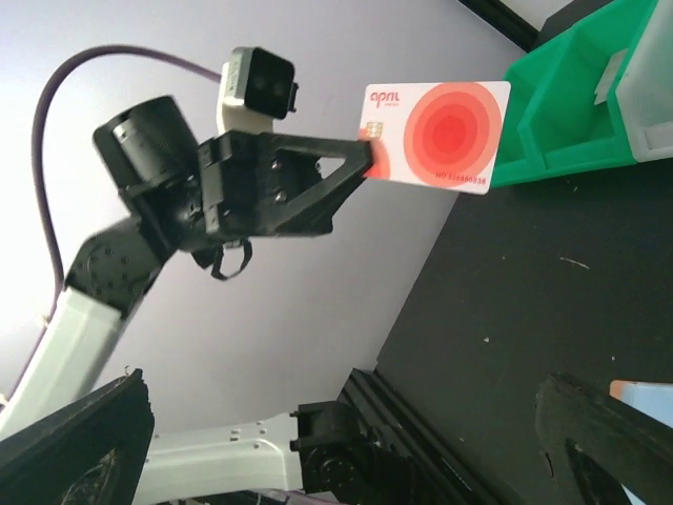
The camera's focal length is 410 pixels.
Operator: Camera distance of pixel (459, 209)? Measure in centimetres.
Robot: 70.3 cm
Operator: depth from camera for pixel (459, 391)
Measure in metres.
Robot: 0.483 m
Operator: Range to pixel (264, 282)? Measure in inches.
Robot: 28.6 in
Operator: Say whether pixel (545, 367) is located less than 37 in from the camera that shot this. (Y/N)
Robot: Y
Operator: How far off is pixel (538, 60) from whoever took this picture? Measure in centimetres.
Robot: 54.7 cm
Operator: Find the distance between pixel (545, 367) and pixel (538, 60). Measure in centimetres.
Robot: 40.7 cm
